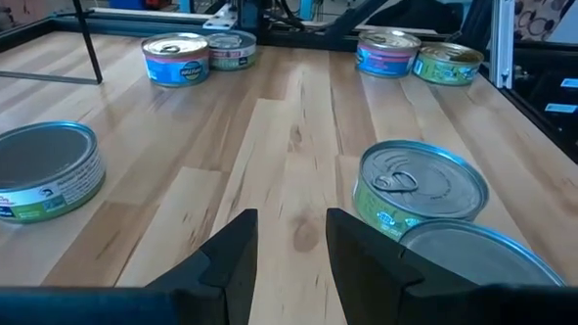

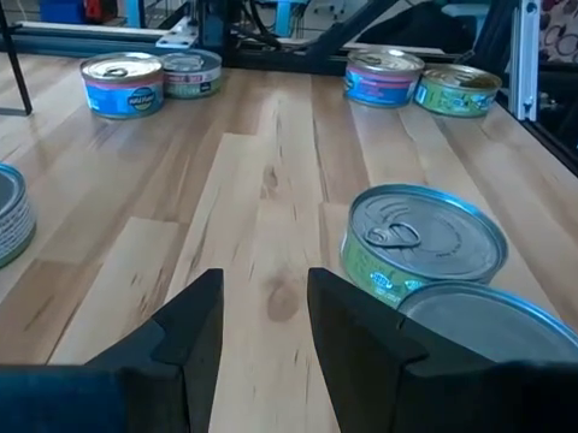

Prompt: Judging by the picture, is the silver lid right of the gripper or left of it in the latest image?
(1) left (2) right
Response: 2

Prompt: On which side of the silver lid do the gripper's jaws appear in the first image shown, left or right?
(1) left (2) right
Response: 1

